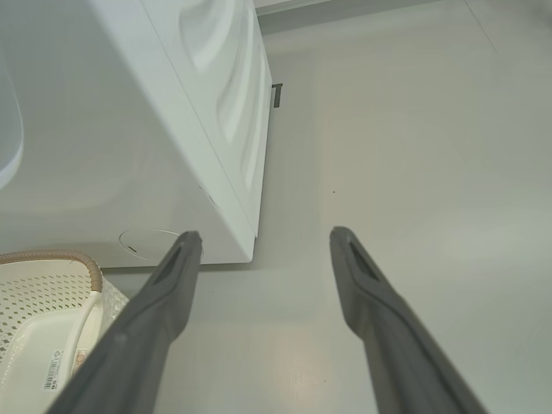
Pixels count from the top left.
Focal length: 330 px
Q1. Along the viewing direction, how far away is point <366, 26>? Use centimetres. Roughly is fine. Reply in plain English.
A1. About 78 cm from the camera.

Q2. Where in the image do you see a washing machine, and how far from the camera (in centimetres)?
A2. <122, 132>, 26 cm

